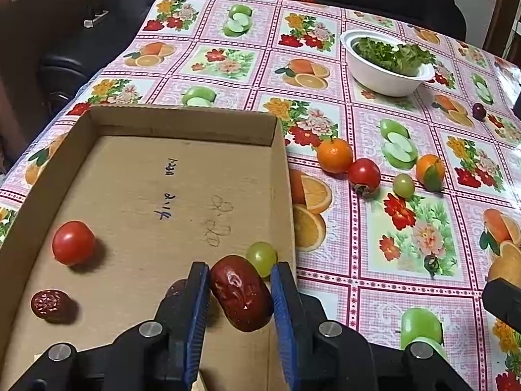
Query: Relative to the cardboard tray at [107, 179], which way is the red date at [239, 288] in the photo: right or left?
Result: right
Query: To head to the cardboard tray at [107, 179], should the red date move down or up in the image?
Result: up
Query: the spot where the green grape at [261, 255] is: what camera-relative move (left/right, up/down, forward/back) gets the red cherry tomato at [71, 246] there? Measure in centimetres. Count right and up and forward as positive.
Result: [13.5, -0.4, 1.1]
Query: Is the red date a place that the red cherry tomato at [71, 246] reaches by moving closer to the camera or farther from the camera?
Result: closer
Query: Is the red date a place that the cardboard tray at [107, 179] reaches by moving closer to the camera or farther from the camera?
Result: closer
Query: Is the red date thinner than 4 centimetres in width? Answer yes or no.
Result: Yes
